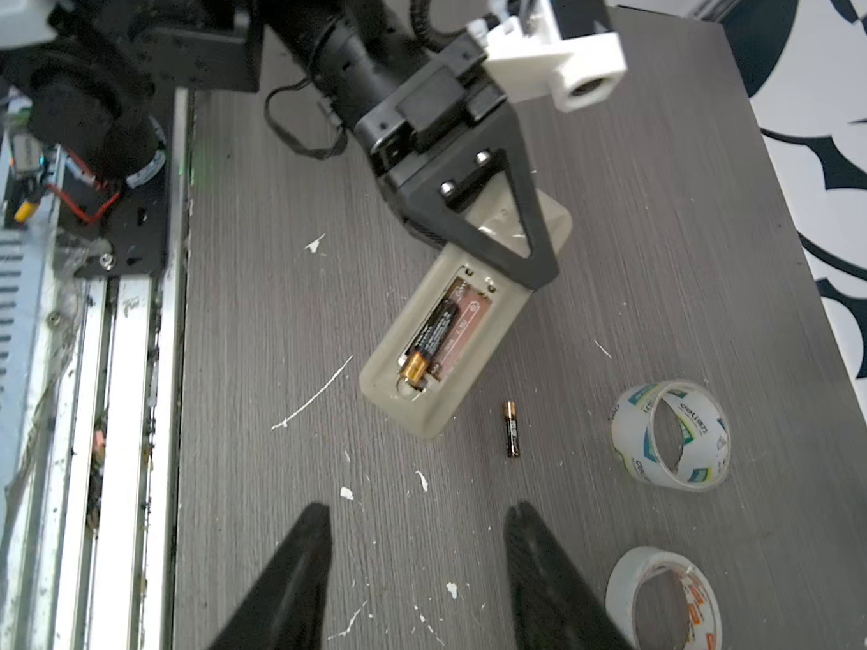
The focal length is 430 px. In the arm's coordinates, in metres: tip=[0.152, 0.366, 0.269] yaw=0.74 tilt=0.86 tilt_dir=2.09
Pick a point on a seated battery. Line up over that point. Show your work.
Seated battery: at (430, 335)
Where the gripper would land: (331, 475)
Offset right in the image ≈ 0.030 m
Offset up in the image ≈ 0.064 m
Image right, in the arm's axes = (cos(yaw), sin(yaw)) = (cos(0.74), sin(0.74)) = (0.738, 0.674)
Image up, in the arm's axes = (-sin(yaw), cos(yaw)) = (-0.674, 0.738)
Move = offset right × image right + offset up × image up = 0.030 × (0.738, 0.674) + 0.064 × (-0.674, 0.738) = (-0.021, 0.067) m
New position = tip + move = (0.152, 0.366) + (-0.021, 0.067) = (0.131, 0.433) m
Length of the move = √((-0.021)² + 0.067²) = 0.070 m
Lined up before moving (within 0.02 m)? 0.070 ≥ 0.02, so no
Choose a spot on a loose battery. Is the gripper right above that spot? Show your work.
Loose battery: at (512, 428)
Where the gripper would land: (331, 475)
Offset right in the image ≈ 0.149 m
Offset up in the image ≈ 0.033 m
Image right, in the arm's axes = (cos(yaw), sin(yaw)) = (cos(0.74), sin(0.74)) = (0.738, 0.674)
Image up, in the arm's axes = (-sin(yaw), cos(yaw)) = (-0.674, 0.738)
Move = offset right × image right + offset up × image up = 0.149 × (0.738, 0.674) + 0.033 × (-0.674, 0.738) = (0.088, 0.125) m
New position = tip + move = (0.152, 0.366) + (0.088, 0.125) = (0.240, 0.491) m
Length of the move = √(0.088² + 0.125²) = 0.153 m
Lined up (within 0.02 m)? 0.153 ≥ 0.02, so no
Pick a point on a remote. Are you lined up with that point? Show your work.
Remote: at (483, 342)
Where the gripper would land: (331, 475)
Offset right in the image ≈ 0.056 m
Offset up in the image ≈ 0.061 m
Image right, in the arm's axes = (cos(yaw), sin(yaw)) = (cos(0.74), sin(0.74)) = (0.738, 0.674)
Image up, in the arm's axes = (-sin(yaw), cos(yaw)) = (-0.674, 0.738)
Move = offset right × image right + offset up × image up = 0.056 × (0.738, 0.674) + 0.061 × (-0.674, 0.738) = (0.000, 0.083) m
New position = tip + move = (0.152, 0.366) + (0.000, 0.083) = (0.152, 0.449) m
Length of the move = √(0.000² + 0.083²) = 0.083 m
Lined up (within 0.02 m)? 0.083 ≥ 0.02, so no
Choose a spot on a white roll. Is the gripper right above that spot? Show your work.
White roll: at (626, 595)
Where the gripper would land: (331, 475)
Offset right in the image ≈ 0.234 m
Offset up in the image ≈ -0.085 m
Image right, in the arm's axes = (cos(yaw), sin(yaw)) = (cos(0.74), sin(0.74)) = (0.738, 0.674)
Image up, in the arm's axes = (-sin(yaw), cos(yaw)) = (-0.674, 0.738)
Move = offset right × image right + offset up × image up = 0.234 × (0.738, 0.674) + (-0.085) × (-0.674, 0.738) = (0.230, 0.095) m
New position = tip + move = (0.152, 0.366) + (0.230, 0.095) = (0.382, 0.461) m
Length of the move = √(0.230² + 0.095²) = 0.249 m
Lined up (within 0.02 m)? 0.249 ≥ 0.02, so no
